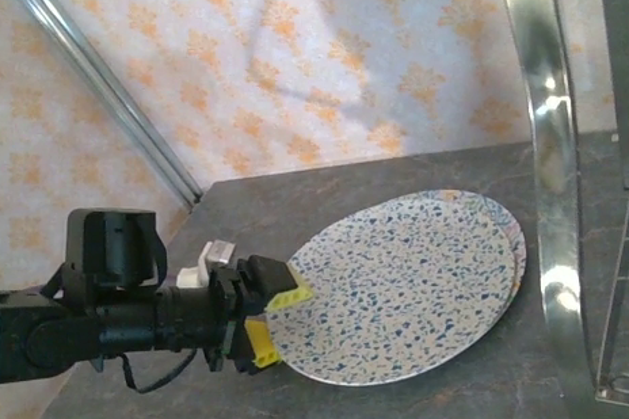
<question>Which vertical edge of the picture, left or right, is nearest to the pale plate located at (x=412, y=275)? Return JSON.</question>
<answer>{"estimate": "right"}</answer>
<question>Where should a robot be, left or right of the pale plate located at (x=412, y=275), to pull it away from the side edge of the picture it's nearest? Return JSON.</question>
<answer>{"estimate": "left"}</answer>
